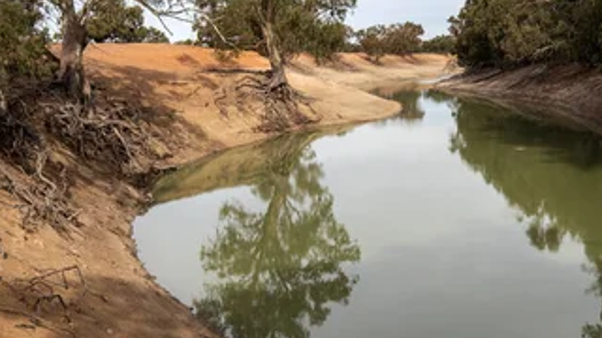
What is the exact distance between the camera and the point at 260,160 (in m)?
26.6

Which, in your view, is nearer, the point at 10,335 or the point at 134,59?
the point at 10,335

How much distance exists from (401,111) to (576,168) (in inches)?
862

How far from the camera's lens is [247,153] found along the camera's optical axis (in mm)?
28424

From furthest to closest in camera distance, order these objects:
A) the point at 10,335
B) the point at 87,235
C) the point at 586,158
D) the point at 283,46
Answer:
the point at 283,46 > the point at 586,158 > the point at 87,235 > the point at 10,335

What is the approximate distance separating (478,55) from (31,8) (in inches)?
1962

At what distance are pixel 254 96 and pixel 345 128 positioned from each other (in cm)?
500

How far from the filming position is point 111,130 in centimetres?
2119

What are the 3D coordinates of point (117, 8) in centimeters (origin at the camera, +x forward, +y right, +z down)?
(1944, -495, -441)

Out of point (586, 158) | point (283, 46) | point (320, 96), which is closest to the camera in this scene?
point (586, 158)

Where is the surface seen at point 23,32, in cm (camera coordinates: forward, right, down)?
(1425, -540, -270)

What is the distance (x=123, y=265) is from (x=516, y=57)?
135 ft

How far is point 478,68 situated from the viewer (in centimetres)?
6799

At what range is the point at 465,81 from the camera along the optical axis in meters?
67.1

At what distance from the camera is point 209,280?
42.6 ft

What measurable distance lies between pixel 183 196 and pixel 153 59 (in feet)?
65.1

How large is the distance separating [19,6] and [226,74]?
69.9 ft

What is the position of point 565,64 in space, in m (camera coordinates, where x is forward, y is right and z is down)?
(47.11, 19.05, -7.56)

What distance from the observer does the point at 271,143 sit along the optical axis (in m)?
30.7

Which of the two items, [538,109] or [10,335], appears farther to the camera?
[538,109]

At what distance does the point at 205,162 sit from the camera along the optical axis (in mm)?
26293

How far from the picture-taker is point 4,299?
26.4ft

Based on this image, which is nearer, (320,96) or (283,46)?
(283,46)
